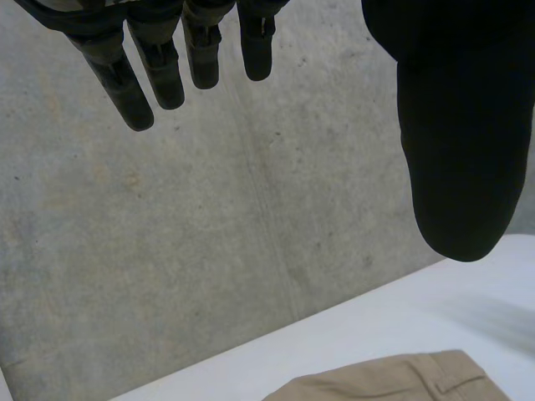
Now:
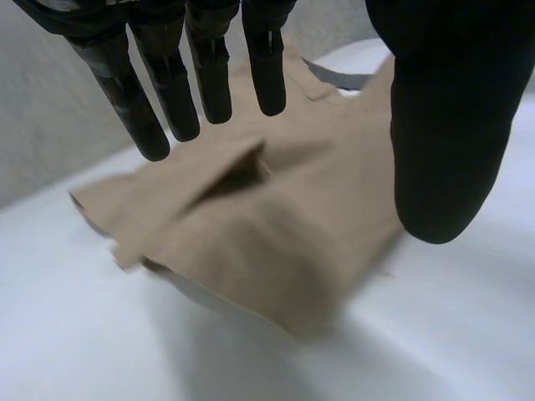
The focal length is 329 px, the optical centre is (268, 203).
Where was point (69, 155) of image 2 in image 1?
[172, 273]
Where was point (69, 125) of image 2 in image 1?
[180, 247]
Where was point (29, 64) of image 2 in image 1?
[165, 194]
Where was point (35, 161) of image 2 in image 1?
[143, 274]
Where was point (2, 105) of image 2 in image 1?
[134, 224]
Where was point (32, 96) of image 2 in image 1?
[158, 219]
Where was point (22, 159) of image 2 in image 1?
[134, 271]
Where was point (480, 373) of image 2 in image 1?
out of view
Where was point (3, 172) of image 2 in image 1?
[116, 279]
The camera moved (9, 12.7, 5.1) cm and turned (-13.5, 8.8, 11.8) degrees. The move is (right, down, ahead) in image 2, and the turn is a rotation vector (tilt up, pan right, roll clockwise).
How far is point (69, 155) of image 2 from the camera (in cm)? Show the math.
In image 1: (172, 273)
Lens distortion: small
With the camera's turn undone = (172, 273) rotated by (13.5, -8.8, -11.8) degrees = (127, 220)
Shift in y = 220 − 155 = 65 px
Pixels from centre = 220 − 203 = 17 px
Depth = (focal length × move down − pixels from centre × move ahead) ÷ shift = (329 × 12.7 − 17 × 5.1) ÷ 65 = (4178.3 − 86.7) ÷ 65 = 4091.6 ÷ 65 = 62.9 cm
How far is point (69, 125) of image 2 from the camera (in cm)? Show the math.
In image 1: (180, 247)
Lens distortion: small
With the camera's turn undone = (180, 247) rotated by (13.5, -8.8, -11.8) degrees = (128, 193)
Shift in y = 193 − 125 = 68 px
Pixels from centre = 193 − 203 = -10 px
Depth = (focal length × move down − pixels from centre × move ahead) ÷ shift = (329 × 12.7 − (-10) × 5.1) ÷ 68 = (4178.3 − (-51)) ÷ 68 = 4229.3 ÷ 68 = 62.2 cm
